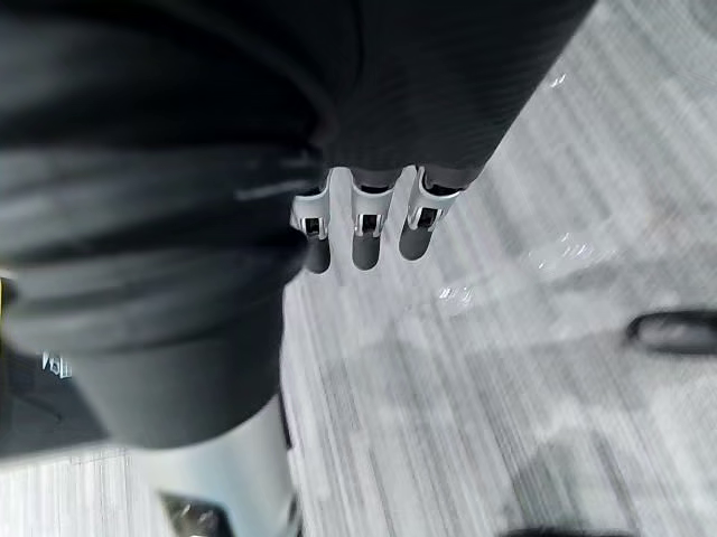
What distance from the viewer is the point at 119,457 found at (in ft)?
3.163

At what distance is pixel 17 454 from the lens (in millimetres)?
506

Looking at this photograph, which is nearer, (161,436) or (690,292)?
(161,436)

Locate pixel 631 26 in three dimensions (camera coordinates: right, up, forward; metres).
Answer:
(0.432, 0.394, 0.501)

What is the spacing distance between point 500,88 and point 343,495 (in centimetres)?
72.8

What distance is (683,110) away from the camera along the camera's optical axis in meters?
0.455

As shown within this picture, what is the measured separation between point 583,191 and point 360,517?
661mm

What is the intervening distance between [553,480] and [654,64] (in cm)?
61.5

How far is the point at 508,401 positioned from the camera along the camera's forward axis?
1.684 feet

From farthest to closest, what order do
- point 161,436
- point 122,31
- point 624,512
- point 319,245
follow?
point 624,512 > point 319,245 > point 161,436 > point 122,31

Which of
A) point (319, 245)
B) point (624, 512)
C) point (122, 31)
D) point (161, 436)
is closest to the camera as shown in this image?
point (122, 31)

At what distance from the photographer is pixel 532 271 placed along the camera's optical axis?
0.523m

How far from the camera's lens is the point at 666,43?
47.5 centimetres

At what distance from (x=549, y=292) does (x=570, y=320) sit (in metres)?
0.048

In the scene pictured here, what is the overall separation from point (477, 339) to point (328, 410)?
33.4 centimetres

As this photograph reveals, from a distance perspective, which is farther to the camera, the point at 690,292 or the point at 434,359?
the point at 434,359

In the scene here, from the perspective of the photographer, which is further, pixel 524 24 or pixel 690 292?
pixel 690 292

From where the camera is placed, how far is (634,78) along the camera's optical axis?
0.489 meters

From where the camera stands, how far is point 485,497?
507 millimetres

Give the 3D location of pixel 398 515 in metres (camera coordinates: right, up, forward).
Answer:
(0.084, -0.395, 0.577)

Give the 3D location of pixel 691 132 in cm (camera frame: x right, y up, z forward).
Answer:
(46.6, 20.6, 44.7)

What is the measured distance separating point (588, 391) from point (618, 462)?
0.302 ft

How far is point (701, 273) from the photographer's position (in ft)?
1.394
